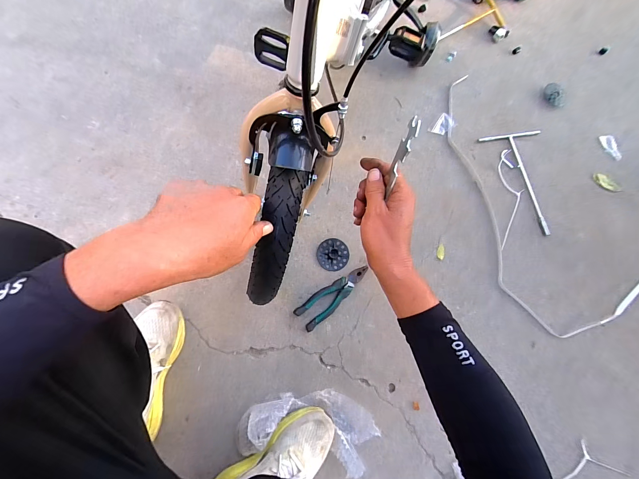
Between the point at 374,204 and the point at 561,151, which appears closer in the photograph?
the point at 374,204

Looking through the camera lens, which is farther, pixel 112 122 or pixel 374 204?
pixel 112 122

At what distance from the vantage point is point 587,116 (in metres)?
0.762

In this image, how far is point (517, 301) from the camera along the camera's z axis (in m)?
0.691

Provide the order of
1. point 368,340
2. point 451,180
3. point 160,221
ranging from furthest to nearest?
point 451,180 → point 368,340 → point 160,221

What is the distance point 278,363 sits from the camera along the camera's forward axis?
2.020 ft

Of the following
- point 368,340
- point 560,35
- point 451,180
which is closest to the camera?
point 368,340

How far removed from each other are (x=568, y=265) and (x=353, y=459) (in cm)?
67.5

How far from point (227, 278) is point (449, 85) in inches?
30.20

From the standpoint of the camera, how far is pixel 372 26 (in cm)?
61.0

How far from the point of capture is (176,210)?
238mm

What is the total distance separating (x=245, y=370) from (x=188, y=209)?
47.6 cm

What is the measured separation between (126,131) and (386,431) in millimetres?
901

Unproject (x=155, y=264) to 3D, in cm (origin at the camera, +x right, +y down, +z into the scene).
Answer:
(-11.8, 1.8, 20.7)

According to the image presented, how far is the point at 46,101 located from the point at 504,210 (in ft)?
3.741

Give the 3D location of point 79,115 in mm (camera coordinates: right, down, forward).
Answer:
(-573, -296, 692)

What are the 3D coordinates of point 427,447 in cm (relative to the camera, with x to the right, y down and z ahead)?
(22.5, 43.5, 60.3)

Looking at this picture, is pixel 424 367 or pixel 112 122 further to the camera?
pixel 112 122

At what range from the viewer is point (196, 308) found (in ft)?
2.048

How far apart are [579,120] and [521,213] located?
31.3cm

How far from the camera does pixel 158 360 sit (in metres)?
0.541

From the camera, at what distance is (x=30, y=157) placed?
0.653 m

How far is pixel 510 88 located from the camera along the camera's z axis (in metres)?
0.779
